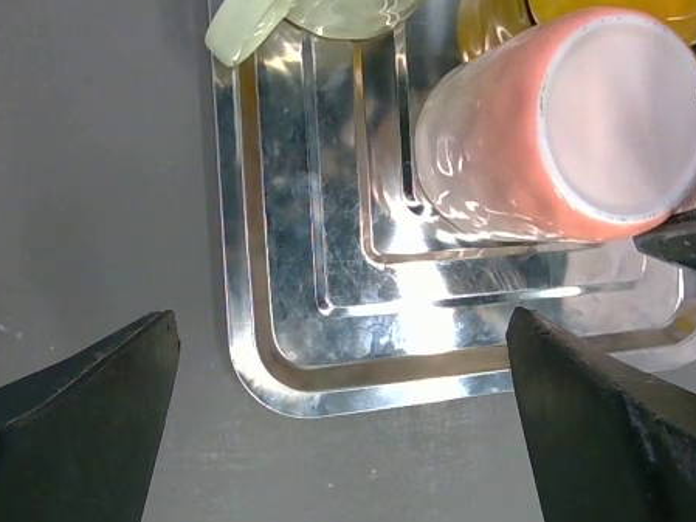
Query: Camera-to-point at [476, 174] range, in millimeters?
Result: 232 millimetres or so.
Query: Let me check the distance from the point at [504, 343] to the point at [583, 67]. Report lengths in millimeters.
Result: Around 144 millimetres, point to point.
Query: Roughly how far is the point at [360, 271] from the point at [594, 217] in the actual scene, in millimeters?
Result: Close to 109 millimetres.
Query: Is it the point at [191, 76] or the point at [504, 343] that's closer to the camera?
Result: That would be the point at [191, 76].
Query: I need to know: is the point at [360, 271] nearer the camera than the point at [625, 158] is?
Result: nope
